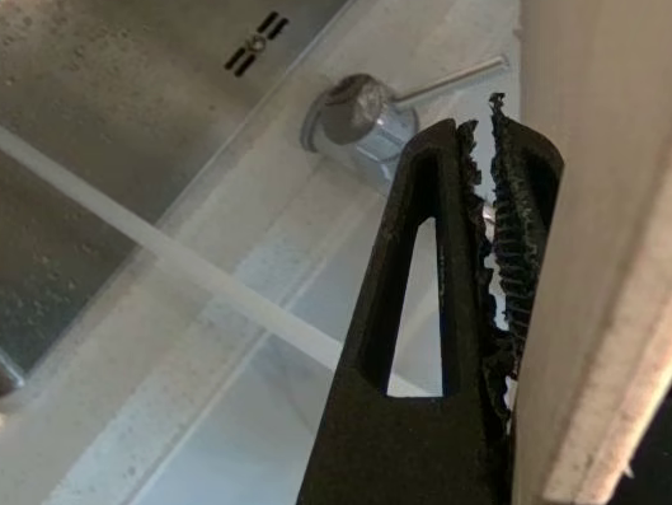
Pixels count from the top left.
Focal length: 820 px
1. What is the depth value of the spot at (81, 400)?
About 509 mm.
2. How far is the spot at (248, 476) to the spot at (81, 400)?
About 114 mm.
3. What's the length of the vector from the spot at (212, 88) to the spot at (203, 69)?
About 15 mm.
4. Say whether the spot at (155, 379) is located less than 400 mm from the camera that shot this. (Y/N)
N.
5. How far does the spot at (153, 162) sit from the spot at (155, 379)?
About 145 mm.
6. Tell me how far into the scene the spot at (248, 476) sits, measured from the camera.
About 540 mm.
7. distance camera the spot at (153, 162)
About 507 mm.
